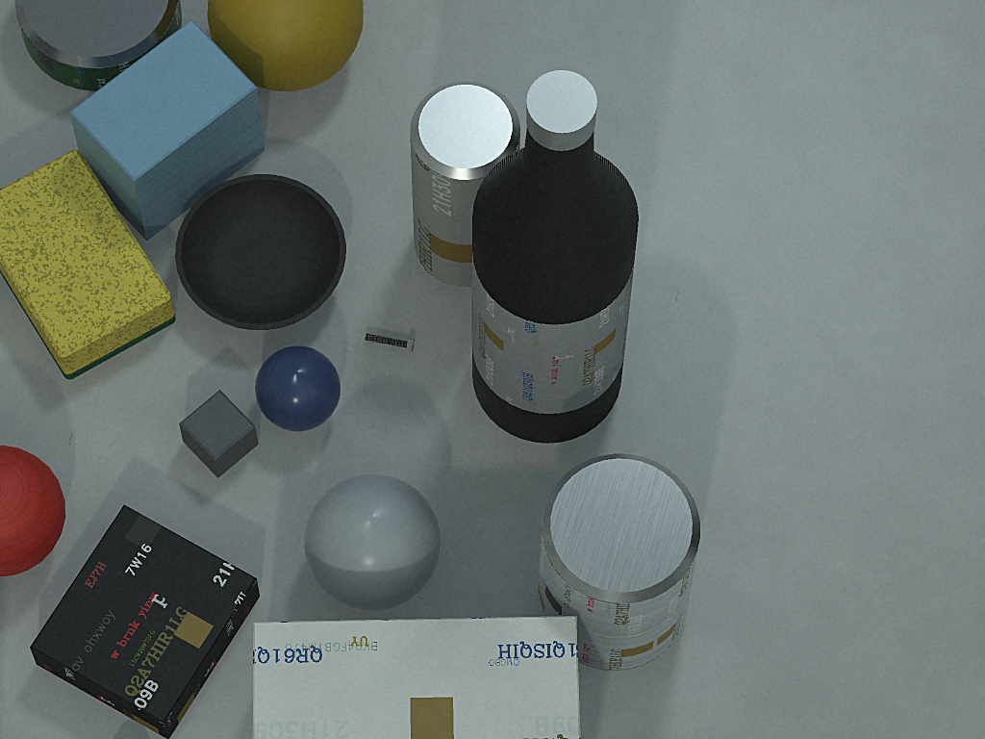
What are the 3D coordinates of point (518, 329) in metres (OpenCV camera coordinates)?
(0.012, -0.019, 1.573)

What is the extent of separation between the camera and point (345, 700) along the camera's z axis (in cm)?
155.9

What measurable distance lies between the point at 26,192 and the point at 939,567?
1.631 ft

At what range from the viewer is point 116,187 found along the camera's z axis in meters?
1.712

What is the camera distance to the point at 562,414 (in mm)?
1662

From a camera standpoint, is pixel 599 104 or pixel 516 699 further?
pixel 599 104

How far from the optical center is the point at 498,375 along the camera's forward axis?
1.640 metres

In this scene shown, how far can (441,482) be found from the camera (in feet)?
5.541

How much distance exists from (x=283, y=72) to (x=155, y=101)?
0.074m

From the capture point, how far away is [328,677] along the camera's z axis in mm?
1563

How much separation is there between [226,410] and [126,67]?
0.659 ft

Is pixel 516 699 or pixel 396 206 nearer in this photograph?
pixel 516 699

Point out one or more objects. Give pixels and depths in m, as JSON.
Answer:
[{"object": "cube", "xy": [218, 433], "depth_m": 1.669}, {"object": "bowl", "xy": [261, 251], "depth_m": 1.733}]

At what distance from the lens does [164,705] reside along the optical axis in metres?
1.613

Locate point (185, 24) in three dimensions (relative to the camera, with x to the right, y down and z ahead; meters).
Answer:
(-0.163, -0.183, 1.788)

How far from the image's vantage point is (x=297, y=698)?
1559 mm

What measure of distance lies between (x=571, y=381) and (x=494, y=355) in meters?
0.039

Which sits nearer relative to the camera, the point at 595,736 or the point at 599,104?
the point at 595,736
